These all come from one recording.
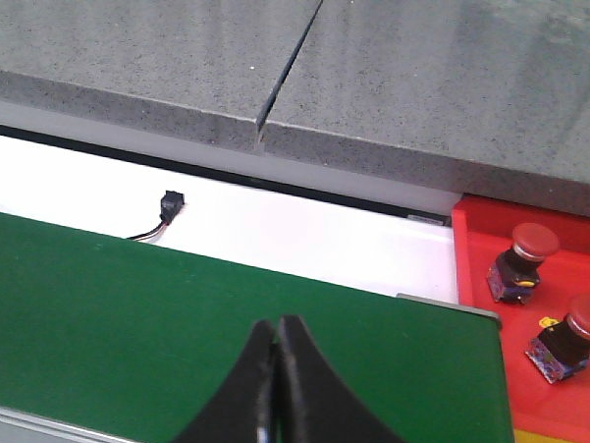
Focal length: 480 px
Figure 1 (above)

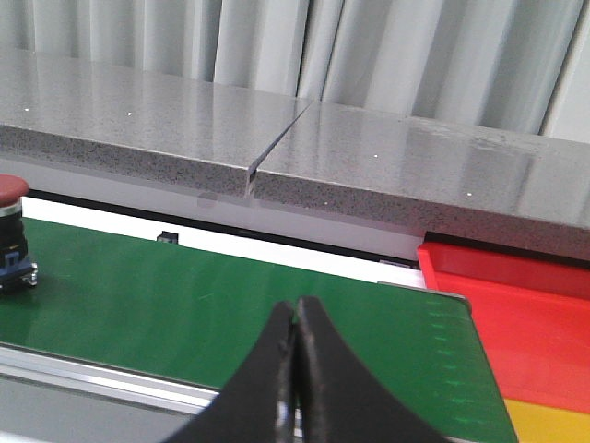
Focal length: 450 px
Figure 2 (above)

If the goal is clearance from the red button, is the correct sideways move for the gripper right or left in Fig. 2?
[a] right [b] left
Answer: [a]
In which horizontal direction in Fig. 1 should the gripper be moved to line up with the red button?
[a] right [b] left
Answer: [a]
